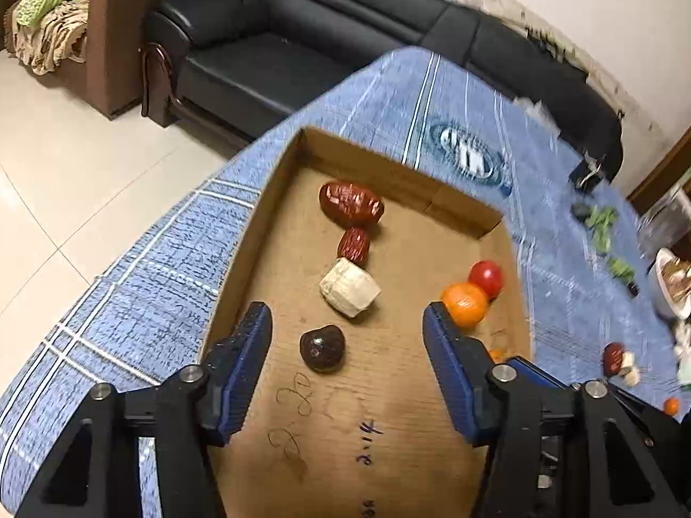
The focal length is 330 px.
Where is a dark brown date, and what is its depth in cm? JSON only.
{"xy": [351, 204], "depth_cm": 23.0}
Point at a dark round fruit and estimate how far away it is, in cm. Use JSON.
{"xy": [321, 346], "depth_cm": 16.5}
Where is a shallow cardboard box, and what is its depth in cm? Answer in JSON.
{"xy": [310, 480], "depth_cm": 13.2}
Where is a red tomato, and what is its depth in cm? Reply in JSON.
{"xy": [487, 274], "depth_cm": 24.8}
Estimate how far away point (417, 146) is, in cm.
36.9
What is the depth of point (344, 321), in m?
0.20
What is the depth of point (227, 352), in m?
0.09
